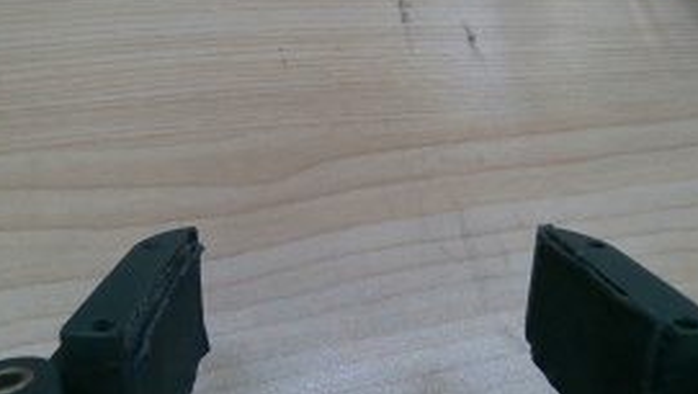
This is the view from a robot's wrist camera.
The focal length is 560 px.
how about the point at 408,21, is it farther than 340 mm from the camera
Nope.
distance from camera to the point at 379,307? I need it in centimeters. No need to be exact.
About 14 cm.
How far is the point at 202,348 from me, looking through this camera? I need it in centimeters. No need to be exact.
About 10 cm.
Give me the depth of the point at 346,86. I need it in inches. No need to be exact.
About 7 in.
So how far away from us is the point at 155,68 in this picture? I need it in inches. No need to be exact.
About 7 in.
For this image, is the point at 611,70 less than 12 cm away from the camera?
Nope.
